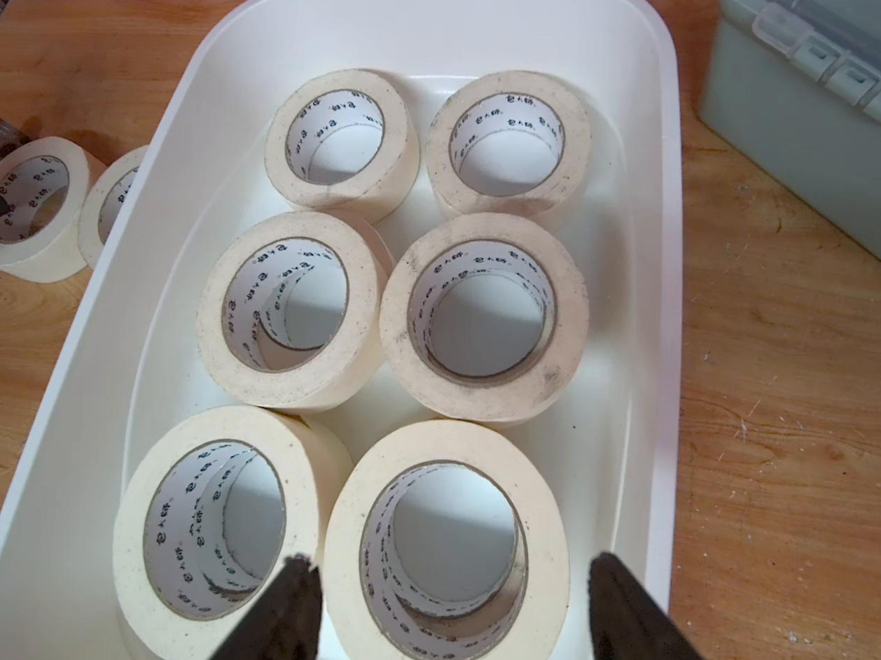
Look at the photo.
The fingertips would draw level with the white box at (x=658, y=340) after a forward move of 12.9 cm.
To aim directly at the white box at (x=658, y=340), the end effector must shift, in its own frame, down.
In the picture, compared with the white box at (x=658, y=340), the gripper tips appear lower.
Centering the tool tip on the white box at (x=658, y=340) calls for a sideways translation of 9.5 cm right.
